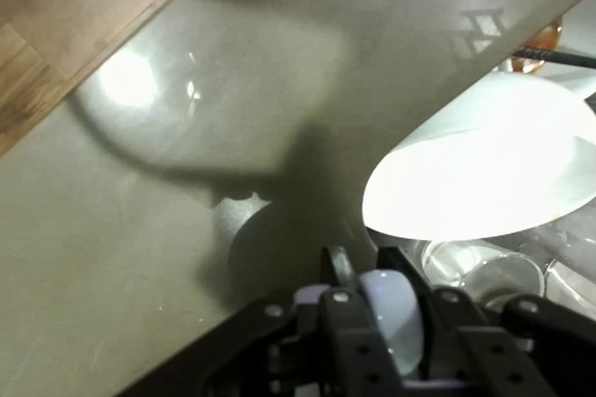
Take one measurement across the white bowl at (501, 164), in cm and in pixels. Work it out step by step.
True span ≈ 15.2 cm
Edge pixels: (407, 238), (584, 102)
Span in pixels = √((584 - 407)² + (238 - 102)²) = 223 px
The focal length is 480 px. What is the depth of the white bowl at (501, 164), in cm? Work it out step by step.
Depth = focal length · true span / span in pixels = 480 · 15.2 / 223 = 32.7 cm
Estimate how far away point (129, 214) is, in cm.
18.9
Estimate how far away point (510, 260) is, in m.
0.35
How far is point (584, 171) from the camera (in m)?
0.30
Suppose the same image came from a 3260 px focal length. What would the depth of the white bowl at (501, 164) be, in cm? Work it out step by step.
Depth = focal length · true span / span in pixels = 3260 · 15.2 / 223 = 222.2 cm
